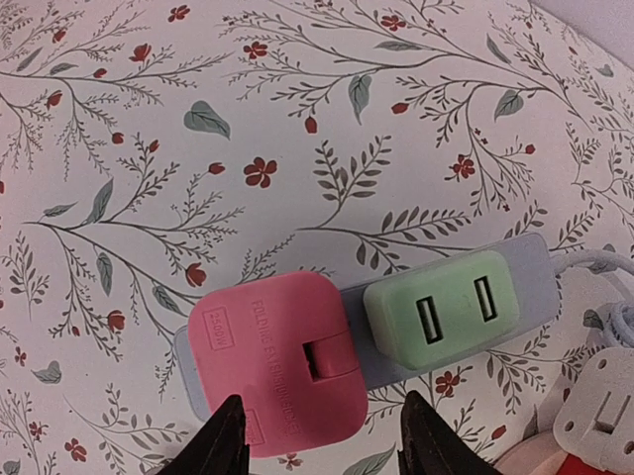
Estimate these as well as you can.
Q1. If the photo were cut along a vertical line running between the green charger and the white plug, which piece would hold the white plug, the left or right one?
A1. right

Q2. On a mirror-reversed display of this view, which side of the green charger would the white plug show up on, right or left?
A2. left

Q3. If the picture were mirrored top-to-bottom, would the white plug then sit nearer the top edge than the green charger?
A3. yes

